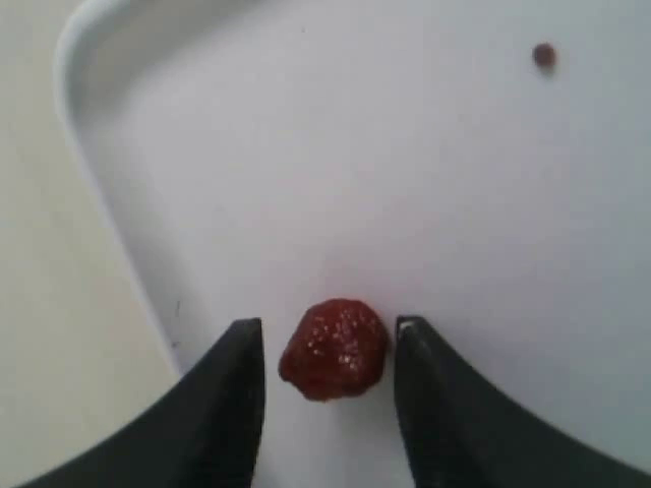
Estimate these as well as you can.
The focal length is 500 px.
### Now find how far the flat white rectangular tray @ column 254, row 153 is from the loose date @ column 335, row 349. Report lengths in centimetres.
5.4

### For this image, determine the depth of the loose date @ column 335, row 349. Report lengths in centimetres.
12.2

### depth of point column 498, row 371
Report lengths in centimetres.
11.7

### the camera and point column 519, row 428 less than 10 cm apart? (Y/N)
Y

